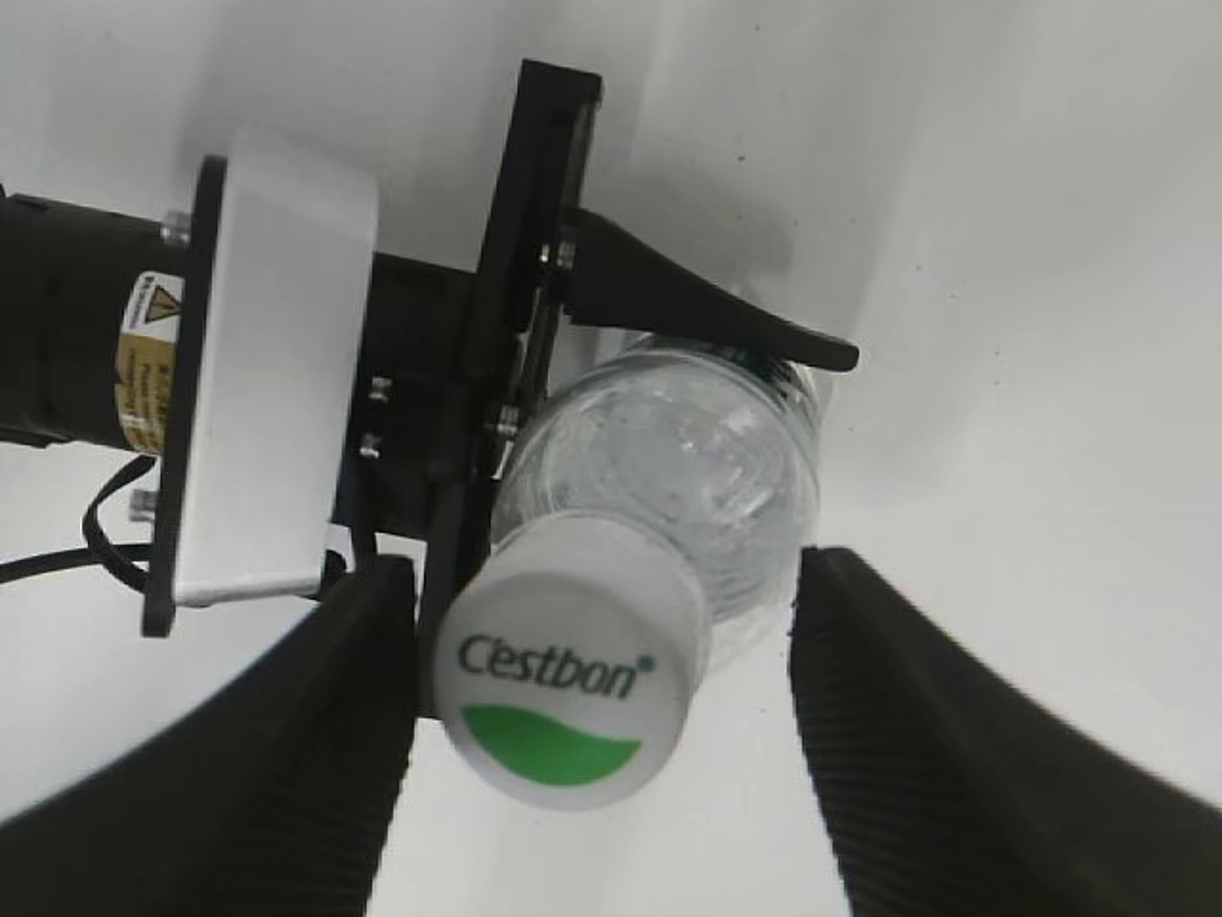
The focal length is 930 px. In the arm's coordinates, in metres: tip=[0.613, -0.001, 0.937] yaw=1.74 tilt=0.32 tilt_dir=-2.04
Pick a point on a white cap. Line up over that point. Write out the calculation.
White cap: at (569, 658)
Where the gripper would land: (607, 619)
Offset right in the image: about 0.002 m
Offset up in the image: about 0.007 m (measured in the arm's xy plane; from this camera angle, the point appears below the landing spot)
Image right, in the arm's axes = (cos(yaw), sin(yaw)) = (cos(1.74), sin(1.74)) = (-0.168, 0.986)
Image up, in the arm's axes = (-sin(yaw), cos(yaw)) = (-0.986, -0.168)
Move = offset right * image right + offset up * image up = 0.002 * (-0.168, 0.986) + 0.007 * (-0.986, -0.168) = (-0.007, 0.001) m
Goal = tip + move = (0.613, -0.001) + (-0.007, 0.001) = (0.606, 0.000) m
Distance to move = sqrt((-0.007)^2 + 0.001^2) = 0.007 m
Lined up to begin with (within 0.02 m)? 0.007 < 0.02, so yes
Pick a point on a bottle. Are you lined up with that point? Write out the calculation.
Bottle: at (659, 497)
Where the gripper would land: (607, 619)
Offset right in the image: about 0.001 m
Offset up in the image: about 0.007 m
Image right, in the arm's axes = (cos(yaw), sin(yaw)) = (cos(1.74), sin(1.74)) = (-0.168, 0.986)
Image up, in the arm's axes = (-sin(yaw), cos(yaw)) = (-0.986, -0.168)
Move = offset right * image right + offset up * image up = 0.001 * (-0.168, 0.986) + 0.007 * (-0.986, -0.168) = (-0.007, 0.000) m
Goal = tip + move = (0.613, -0.001) + (-0.007, 0.000) = (0.606, -0.001) m
Distance to move = sqrt((-0.007)^2 + 0.000^2) = 0.007 m
Lined up (within 0.02 m)? 0.007 < 0.02, so yes
